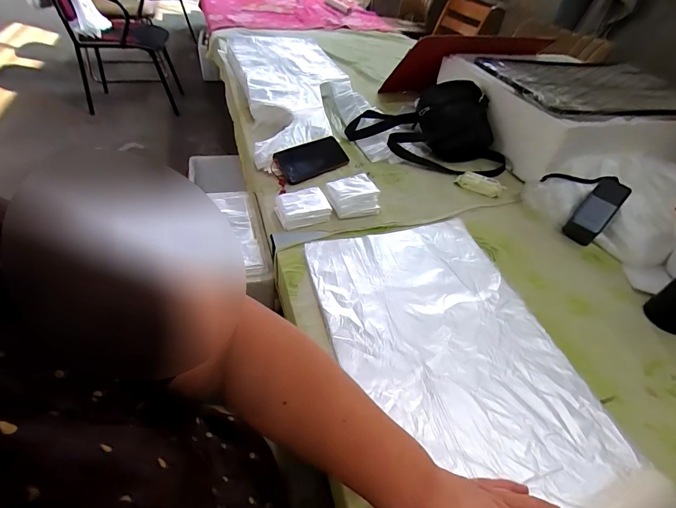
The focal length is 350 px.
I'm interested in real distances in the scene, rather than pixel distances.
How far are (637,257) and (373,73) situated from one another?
1.101 metres

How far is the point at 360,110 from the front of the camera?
3.140ft

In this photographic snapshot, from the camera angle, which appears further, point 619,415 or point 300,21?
point 300,21

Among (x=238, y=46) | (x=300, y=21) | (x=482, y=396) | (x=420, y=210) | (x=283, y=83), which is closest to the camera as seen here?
(x=482, y=396)

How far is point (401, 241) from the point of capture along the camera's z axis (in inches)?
24.35

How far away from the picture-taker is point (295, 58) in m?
1.232

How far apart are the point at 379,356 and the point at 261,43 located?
1268 millimetres

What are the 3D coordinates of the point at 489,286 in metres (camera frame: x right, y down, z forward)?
(0.240, 0.051, 0.553)

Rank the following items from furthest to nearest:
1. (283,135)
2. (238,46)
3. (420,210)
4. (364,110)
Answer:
1. (238,46)
2. (364,110)
3. (283,135)
4. (420,210)

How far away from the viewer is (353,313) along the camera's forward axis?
1.639ft

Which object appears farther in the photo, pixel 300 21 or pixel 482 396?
pixel 300 21

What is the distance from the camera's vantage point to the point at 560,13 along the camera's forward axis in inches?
73.26

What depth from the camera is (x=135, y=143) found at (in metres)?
2.035

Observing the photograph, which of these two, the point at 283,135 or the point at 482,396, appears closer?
the point at 482,396

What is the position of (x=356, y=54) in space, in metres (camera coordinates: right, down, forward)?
(0.078, -0.819, 1.437)

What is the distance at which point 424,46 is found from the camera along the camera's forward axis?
0.952 meters

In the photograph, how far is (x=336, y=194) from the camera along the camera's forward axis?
66.6 cm

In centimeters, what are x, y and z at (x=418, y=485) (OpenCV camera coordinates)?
(6.5, 18.6, 28.1)

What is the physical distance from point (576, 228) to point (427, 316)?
1.206 feet

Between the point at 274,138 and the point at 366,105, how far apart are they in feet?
1.156

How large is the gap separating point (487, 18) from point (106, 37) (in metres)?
2.126

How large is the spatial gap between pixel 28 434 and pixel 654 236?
87.6cm

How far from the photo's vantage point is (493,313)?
1.708 feet
